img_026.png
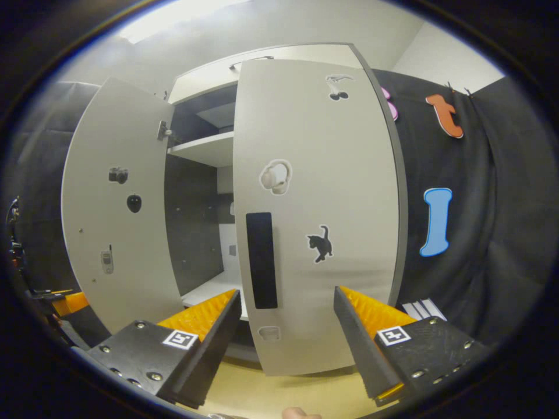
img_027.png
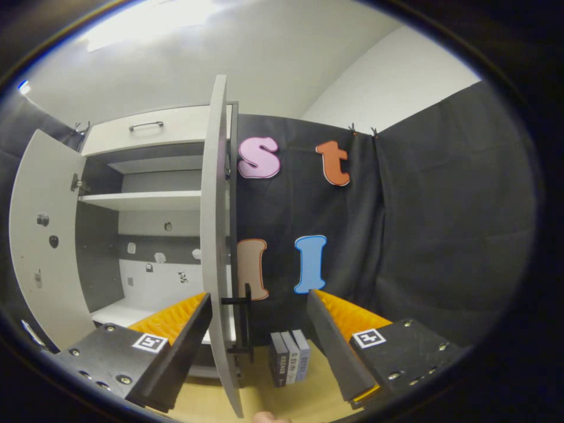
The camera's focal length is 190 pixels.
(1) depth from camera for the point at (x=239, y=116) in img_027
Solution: Estimated at 87.1 centimetres.
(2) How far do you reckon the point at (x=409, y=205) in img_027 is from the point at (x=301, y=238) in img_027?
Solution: Straight line: 57.1 centimetres.
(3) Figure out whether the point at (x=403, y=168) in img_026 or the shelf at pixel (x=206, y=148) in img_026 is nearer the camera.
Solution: I'd say the point at (x=403, y=168) in img_026.
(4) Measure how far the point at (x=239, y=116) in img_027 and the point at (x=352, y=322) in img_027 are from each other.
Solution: Around 105.1 centimetres.
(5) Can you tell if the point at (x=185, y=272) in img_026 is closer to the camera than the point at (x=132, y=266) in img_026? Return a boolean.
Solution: false
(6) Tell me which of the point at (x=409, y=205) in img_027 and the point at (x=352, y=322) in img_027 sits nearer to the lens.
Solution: Going with the point at (x=352, y=322) in img_027.
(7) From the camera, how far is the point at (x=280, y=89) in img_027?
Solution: The depth is 158.6 centimetres.
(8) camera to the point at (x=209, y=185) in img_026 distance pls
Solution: Somewhere near 60.0 centimetres.
